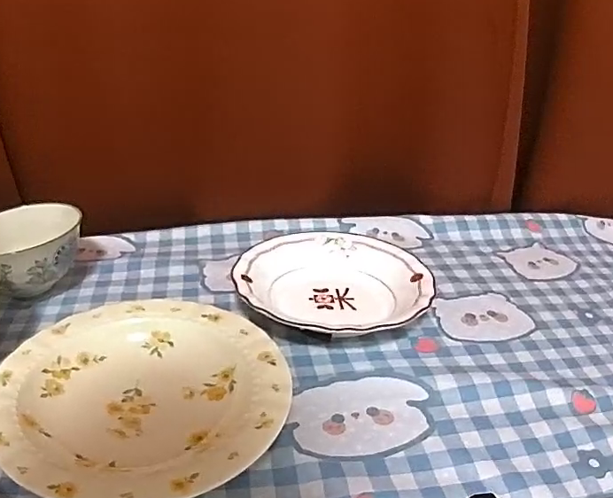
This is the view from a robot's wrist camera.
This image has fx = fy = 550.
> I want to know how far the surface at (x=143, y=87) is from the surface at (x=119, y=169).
9.9 centimeters
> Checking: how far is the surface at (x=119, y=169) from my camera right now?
57.7 centimeters
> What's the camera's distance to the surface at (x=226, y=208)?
63.1 centimeters
